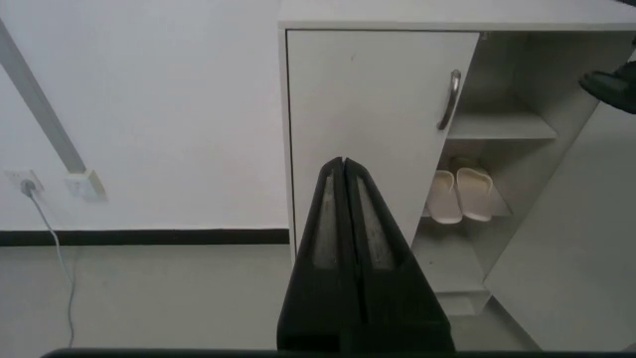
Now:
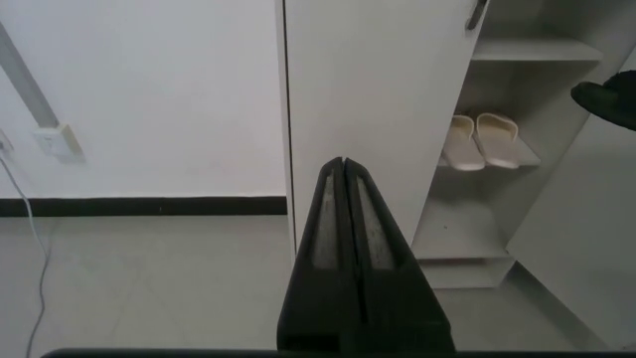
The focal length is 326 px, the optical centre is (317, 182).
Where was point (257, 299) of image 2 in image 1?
[263, 326]
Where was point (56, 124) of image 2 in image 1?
[83, 170]
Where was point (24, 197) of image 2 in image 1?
[51, 229]
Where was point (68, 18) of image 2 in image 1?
[99, 88]
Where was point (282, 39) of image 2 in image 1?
[287, 143]
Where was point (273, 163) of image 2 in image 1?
[277, 201]
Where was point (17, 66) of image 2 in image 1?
[54, 125]
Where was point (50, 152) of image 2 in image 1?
[77, 193]
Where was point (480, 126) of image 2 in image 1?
[460, 178]
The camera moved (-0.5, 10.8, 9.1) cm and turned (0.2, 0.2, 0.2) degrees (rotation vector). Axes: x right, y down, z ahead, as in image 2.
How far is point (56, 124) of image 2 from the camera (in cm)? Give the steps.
Match in image 1: (83, 170)
Lens distortion: small
Corrected for the turn = (83, 170) rotated by (-0.2, -0.2, -0.2) degrees = (81, 172)
Parallax in y = 172 - 124 = 48 px
Pixels from centre = 172 - 182 = -10 px
Depth = (focal length * move down - pixels from centre * move ahead) / parallax = (326 * 10.8 - (-10) * 9.1) / 48 = (3520.8 - (-91)) / 48 = 3611.8 / 48 = 75.2 cm
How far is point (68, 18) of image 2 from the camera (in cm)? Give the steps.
Match in image 1: (99, 88)
Lens distortion: small
Corrected for the turn = (99, 88) rotated by (-0.2, -0.2, -0.2) degrees = (97, 90)
Parallax in y = 90 - 18 = 72 px
Pixels from centre = 90 - 182 = -92 px
Depth = (focal length * move down - pixels from centre * move ahead) / parallax = (326 * 10.8 - (-92) * 9.1) / 72 = (3520.8 - (-837.2)) / 72 = 4358 / 72 = 60.5 cm
